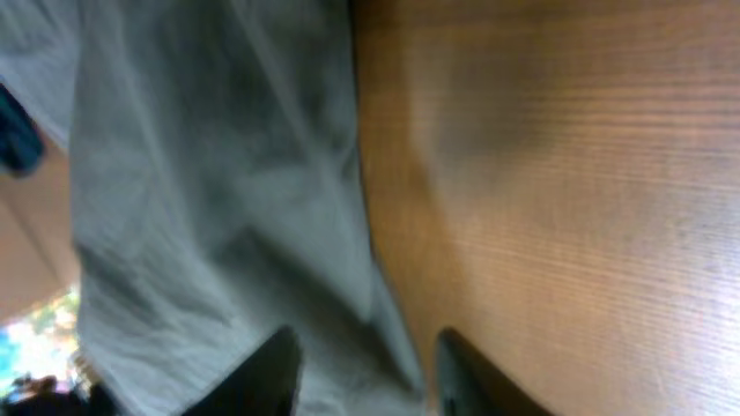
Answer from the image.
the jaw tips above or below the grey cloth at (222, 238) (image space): Below
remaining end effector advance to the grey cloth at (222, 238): 5.6 cm
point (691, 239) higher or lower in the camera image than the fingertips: Higher
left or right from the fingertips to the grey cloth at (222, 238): Left
